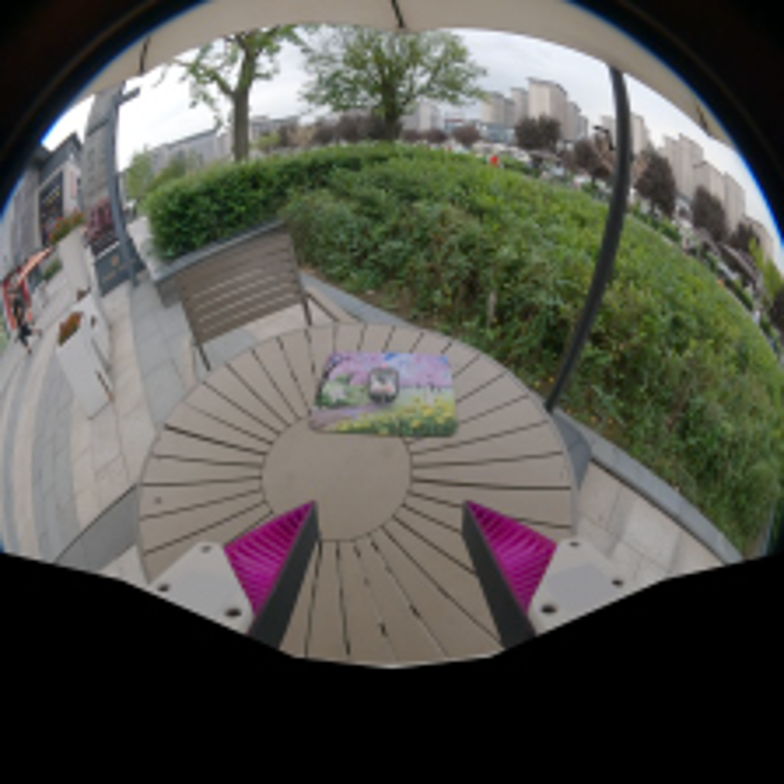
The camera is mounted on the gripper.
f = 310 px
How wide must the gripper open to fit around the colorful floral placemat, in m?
~0.264 m

